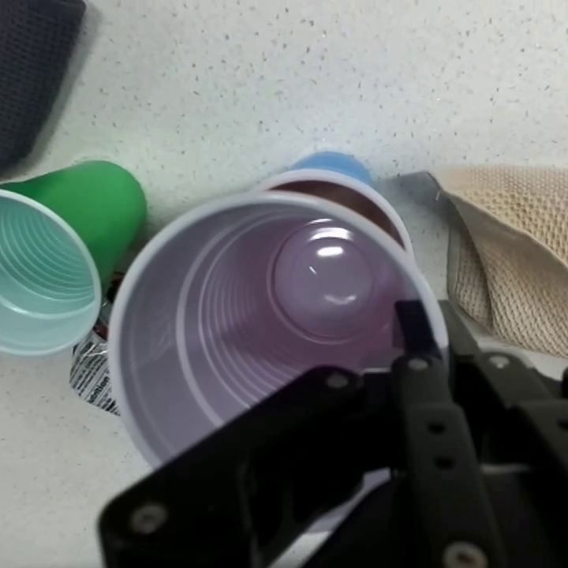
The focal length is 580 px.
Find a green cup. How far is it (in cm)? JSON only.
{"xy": [22, 241], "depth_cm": 34.6}
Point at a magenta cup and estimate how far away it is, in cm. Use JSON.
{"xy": [264, 286], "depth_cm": 25.1}
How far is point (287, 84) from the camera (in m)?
0.347
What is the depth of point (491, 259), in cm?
35.6
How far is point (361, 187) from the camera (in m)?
0.251
